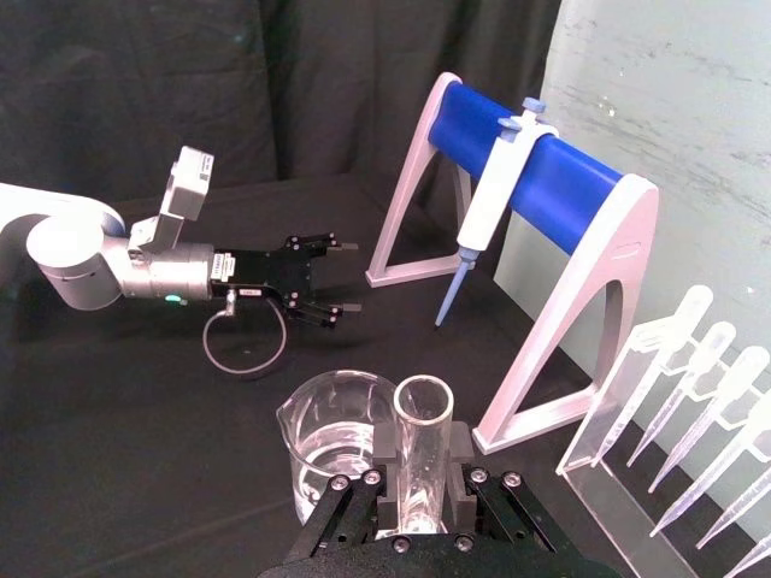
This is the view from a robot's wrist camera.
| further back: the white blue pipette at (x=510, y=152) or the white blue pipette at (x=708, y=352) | the white blue pipette at (x=510, y=152) |
